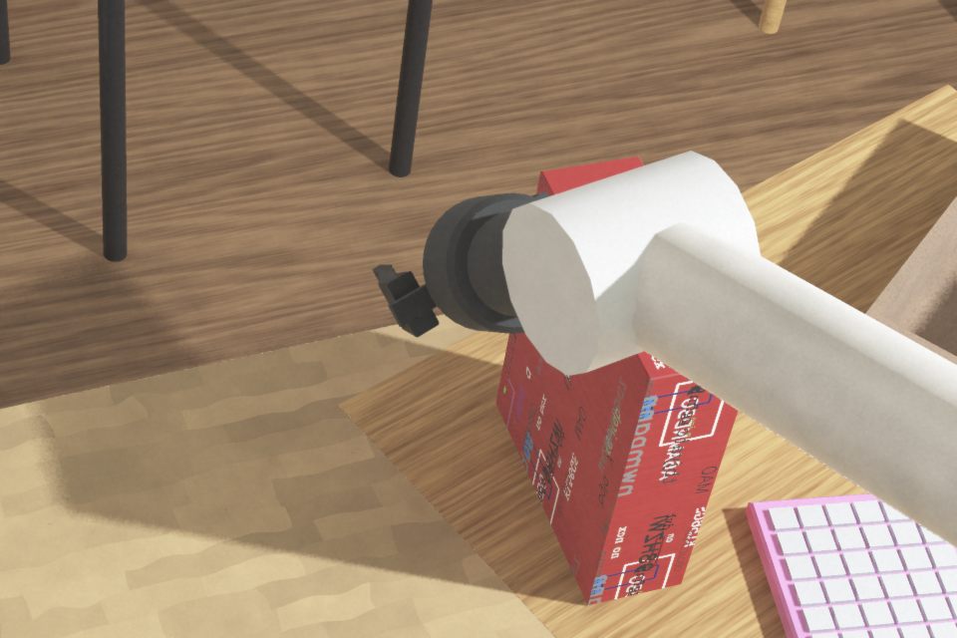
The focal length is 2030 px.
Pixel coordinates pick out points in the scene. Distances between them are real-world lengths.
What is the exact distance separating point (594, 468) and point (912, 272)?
30.8 centimetres

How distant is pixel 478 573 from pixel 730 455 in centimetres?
19.9

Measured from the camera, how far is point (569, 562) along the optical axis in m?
1.247

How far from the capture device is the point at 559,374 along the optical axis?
1.207 m

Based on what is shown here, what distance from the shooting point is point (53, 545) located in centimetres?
121.3

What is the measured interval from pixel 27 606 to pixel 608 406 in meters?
0.359

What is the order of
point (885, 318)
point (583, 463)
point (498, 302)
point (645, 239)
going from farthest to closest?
point (885, 318) > point (583, 463) > point (498, 302) > point (645, 239)

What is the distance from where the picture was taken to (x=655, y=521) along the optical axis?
3.886ft

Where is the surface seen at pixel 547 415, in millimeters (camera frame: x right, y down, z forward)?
(42, 59, 1239)

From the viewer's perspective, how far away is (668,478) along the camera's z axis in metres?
1.155

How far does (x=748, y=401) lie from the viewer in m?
0.692

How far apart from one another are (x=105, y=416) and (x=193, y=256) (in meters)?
1.123

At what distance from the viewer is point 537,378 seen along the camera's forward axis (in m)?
1.245

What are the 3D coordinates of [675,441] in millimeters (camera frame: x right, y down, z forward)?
(110, 68, 1129)

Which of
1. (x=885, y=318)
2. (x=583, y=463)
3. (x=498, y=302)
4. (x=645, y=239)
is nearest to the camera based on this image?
(x=645, y=239)

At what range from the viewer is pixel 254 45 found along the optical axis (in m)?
2.670

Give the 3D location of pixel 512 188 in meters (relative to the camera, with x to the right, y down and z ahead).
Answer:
(0.043, -0.163, 2.541)

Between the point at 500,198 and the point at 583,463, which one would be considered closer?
the point at 500,198

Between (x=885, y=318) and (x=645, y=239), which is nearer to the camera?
(x=645, y=239)

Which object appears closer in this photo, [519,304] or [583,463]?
[519,304]

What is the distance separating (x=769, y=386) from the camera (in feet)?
2.233

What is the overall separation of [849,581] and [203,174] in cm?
140.8

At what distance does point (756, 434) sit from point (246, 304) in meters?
1.114
